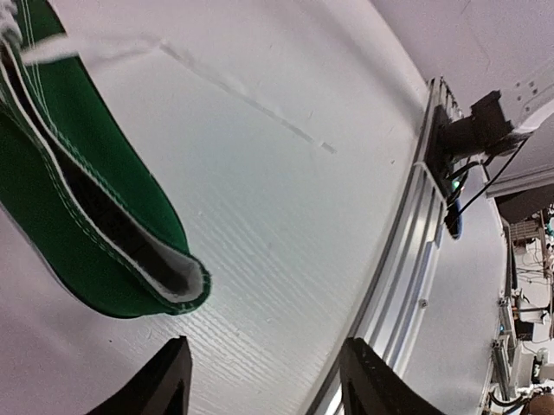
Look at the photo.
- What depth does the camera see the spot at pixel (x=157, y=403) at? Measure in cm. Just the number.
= 6.4
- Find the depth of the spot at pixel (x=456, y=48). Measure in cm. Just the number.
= 44.4
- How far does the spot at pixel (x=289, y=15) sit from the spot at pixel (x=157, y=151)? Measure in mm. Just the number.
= 225
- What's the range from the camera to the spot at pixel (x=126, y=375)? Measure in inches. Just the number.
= 5.0
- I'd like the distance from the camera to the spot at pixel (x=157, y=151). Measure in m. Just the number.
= 0.166
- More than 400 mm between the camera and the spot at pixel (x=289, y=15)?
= Nope
